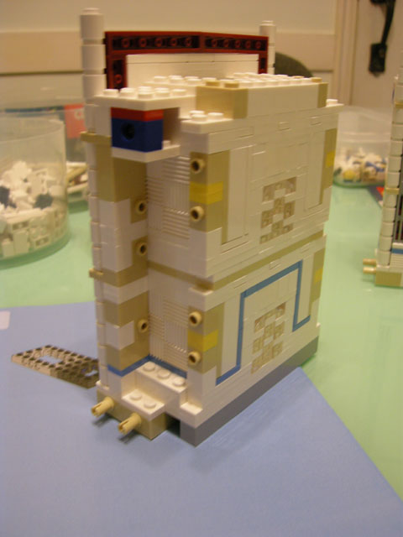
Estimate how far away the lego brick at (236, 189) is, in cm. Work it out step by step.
Opposite edges: (239, 147), (236, 239)
Real size ≈ 3.2 cm
Apparent size = √((239 − 236)² + (239 − 147)²) = 92 px
Focal length ≈ 560 px
Distance = focal length × real size / apparent size = 560 × 3.2 / 92 = 19.5 cm
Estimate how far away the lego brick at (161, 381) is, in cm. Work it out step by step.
Opposite edges: (137, 371), (184, 395)
Real size ≈ 2.1 cm
Apparent size = √((184 − 137)² + (395 − 371)²) = 53 px
Distance = focal length × real size / apparent size = 560 × 2.1 / 53 = 22.2 cm
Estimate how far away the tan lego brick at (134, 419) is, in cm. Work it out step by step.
Opposite edges: (91, 407), (165, 430)
Real size ≈ 3.2 cm
Apparent size = √((165 − 91)² + (430 − 407)²) = 77 px
Distance = focal length × real size / apparent size = 560 × 3.2 / 77 = 23.3 cm
